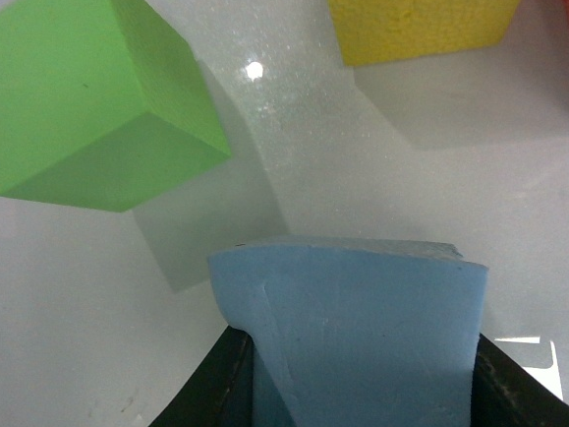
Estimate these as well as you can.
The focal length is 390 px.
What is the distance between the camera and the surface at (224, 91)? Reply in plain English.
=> Maybe 7.4 inches.
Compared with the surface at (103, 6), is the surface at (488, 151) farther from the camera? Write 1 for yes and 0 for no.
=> 1
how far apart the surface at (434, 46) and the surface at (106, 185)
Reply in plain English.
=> My estimate is 5.4 inches.
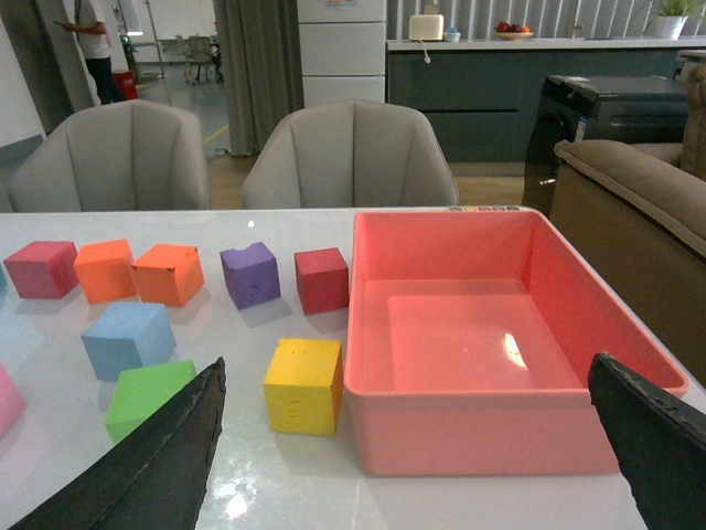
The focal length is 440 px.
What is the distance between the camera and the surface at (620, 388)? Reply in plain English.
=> Maybe 3.5 inches.
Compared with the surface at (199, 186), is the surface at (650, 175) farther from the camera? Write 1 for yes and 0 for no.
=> 1
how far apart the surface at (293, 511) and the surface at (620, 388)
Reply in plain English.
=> My estimate is 12.8 inches.
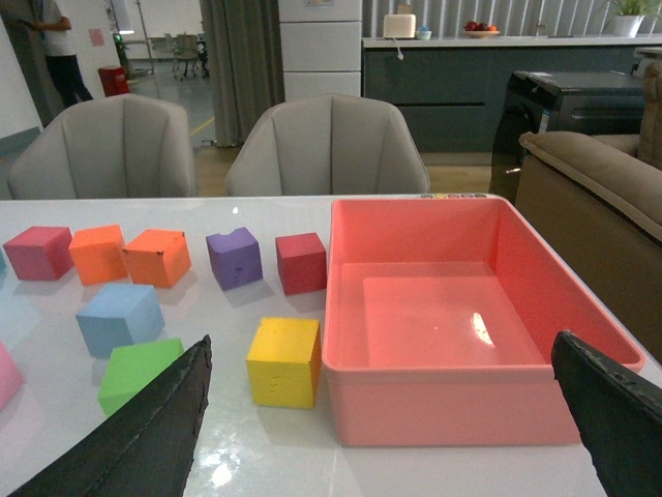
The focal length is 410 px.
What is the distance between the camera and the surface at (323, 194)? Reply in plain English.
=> Maybe 42.3 inches.
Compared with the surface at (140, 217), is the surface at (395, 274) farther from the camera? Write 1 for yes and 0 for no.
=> 0
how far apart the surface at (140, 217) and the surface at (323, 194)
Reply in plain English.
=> My estimate is 17.9 inches.
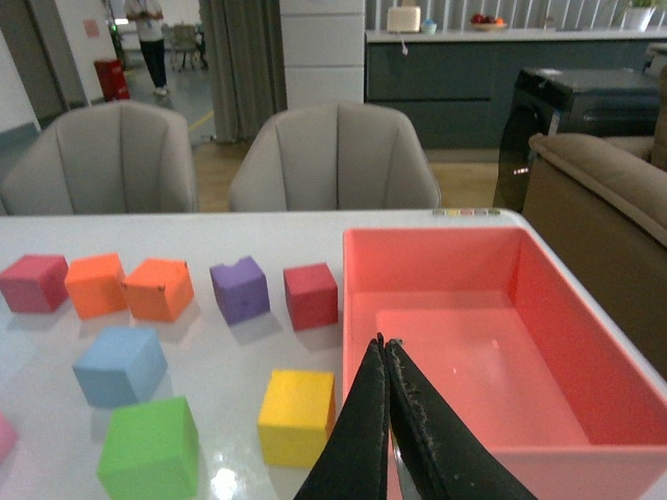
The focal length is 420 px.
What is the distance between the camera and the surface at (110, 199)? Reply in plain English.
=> Maybe 40.4 inches.
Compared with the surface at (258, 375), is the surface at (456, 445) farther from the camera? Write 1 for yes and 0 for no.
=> 0
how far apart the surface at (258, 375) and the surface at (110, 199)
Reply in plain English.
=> My estimate is 30.3 inches.
